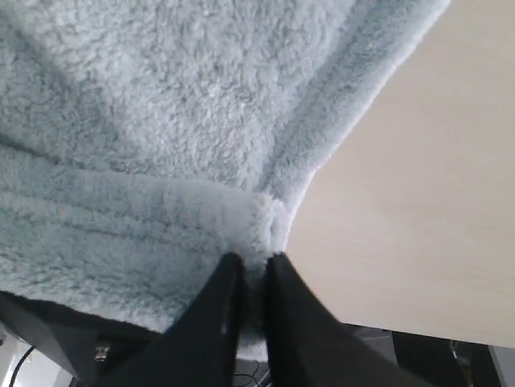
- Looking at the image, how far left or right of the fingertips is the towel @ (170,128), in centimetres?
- 2.8 cm left to line up with the towel @ (170,128).
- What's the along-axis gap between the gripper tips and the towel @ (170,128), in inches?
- Close to 1.2 in.
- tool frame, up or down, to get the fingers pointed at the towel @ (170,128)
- To aim directly at the towel @ (170,128), the end effector must shift, in its own frame, up.
